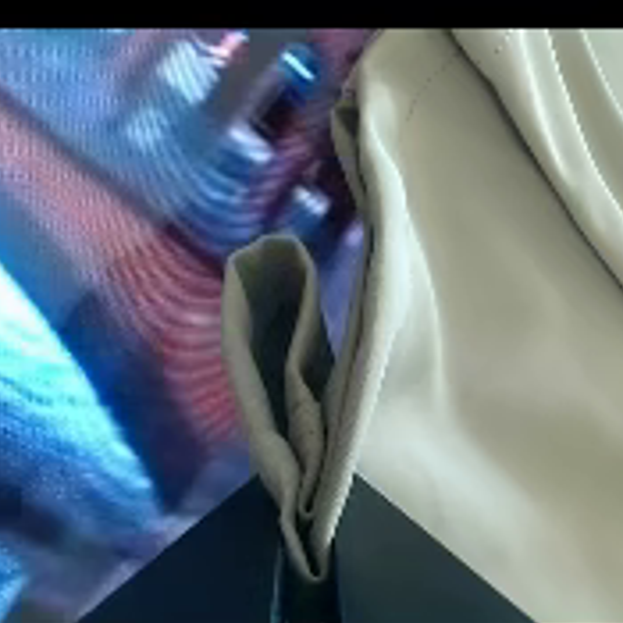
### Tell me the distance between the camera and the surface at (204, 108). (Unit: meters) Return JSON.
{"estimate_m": 0.206}

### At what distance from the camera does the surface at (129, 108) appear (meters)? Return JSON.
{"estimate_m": 0.196}

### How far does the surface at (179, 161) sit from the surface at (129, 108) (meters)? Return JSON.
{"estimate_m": 0.017}

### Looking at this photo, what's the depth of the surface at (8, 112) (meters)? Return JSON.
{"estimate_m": 0.182}

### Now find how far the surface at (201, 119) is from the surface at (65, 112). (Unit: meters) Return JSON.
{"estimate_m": 0.033}

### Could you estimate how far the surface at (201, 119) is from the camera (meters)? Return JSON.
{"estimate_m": 0.206}

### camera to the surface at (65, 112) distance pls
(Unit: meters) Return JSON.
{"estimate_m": 0.188}

